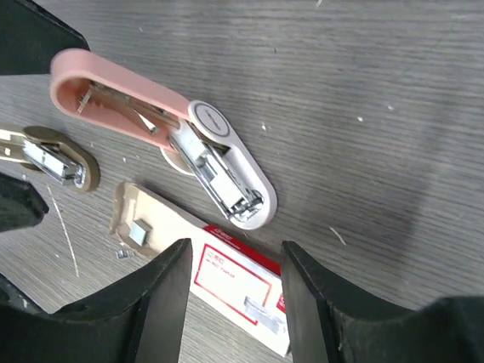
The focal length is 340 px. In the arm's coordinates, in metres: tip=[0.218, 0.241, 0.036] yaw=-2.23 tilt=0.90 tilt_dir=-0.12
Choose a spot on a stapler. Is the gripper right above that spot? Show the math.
Stapler: at (93, 89)
Going straight down, the gripper lands at: (263, 237)
Error right in the image ~ -0.045 m
Error up in the image ~ 0.068 m
Image right, in the arm's axes = (cos(yaw), sin(yaw)) = (cos(-2.23), sin(-2.23)) = (-0.612, -0.790)
Image up, in the arm's axes = (-sin(yaw), cos(yaw)) = (0.790, -0.612)
Move = error right * image right + error up * image up = -0.045 * (-0.612, -0.790) + 0.068 * (0.790, -0.612) = (0.081, -0.006) m
Goal = tip + move = (0.218, 0.241) + (0.081, -0.006) = (0.299, 0.235) m
Length of the move = sqrt(0.081**2 + (-0.006)**2) = 0.081 m
Lined up (within 0.02 m)? 0.081 >= 0.02, so no
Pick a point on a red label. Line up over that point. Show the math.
Red label: at (213, 229)
Going straight down, the gripper lands at: (263, 237)
Error right in the image ~ -0.026 m
Error up in the image ~ 0.003 m
Image right, in the arm's axes = (cos(yaw), sin(yaw)) = (cos(-2.23), sin(-2.23)) = (-0.612, -0.790)
Image up, in the arm's axes = (-sin(yaw), cos(yaw)) = (0.790, -0.612)
Move = error right * image right + error up * image up = -0.026 * (-0.612, -0.790) + 0.003 * (0.790, -0.612) = (0.018, 0.019) m
Goal = tip + move = (0.218, 0.241) + (0.018, 0.019) = (0.236, 0.260) m
Length of the move = sqrt(0.018**2 + 0.019**2) = 0.026 m
Lined up to begin with (within 0.02 m)? 0.026 >= 0.02, so no
